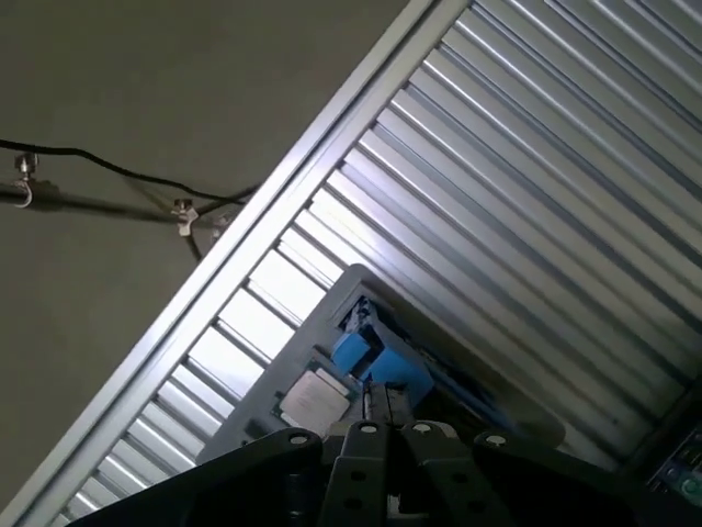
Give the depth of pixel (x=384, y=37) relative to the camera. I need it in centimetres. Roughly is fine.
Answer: I'd estimate 34 centimetres.
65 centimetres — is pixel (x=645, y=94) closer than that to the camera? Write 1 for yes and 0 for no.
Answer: 1
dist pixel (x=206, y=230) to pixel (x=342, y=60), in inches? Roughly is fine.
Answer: 22 inches or so.
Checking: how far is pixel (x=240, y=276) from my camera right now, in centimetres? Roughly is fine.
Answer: 35 centimetres.
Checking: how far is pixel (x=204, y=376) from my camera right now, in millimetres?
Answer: About 347 millimetres from the camera.
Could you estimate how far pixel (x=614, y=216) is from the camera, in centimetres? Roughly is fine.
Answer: 34 centimetres, roughly.
